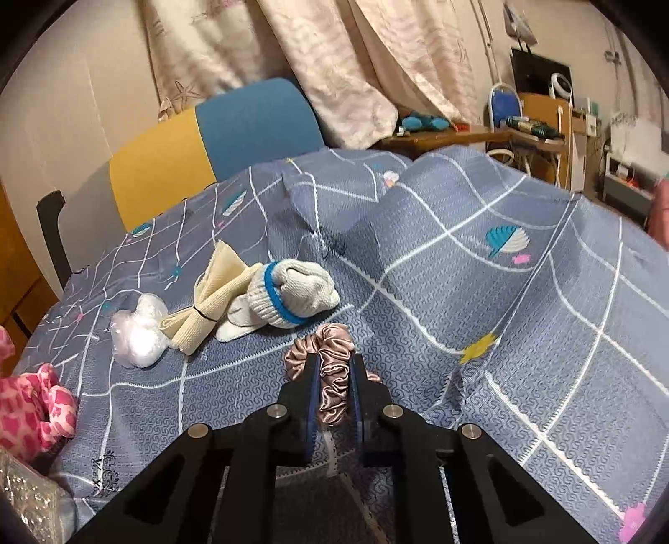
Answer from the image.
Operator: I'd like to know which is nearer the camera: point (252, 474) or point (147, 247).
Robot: point (252, 474)
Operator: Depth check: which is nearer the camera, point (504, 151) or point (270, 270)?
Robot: point (270, 270)
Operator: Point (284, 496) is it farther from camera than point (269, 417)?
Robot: yes
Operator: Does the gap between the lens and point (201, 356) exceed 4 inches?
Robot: yes
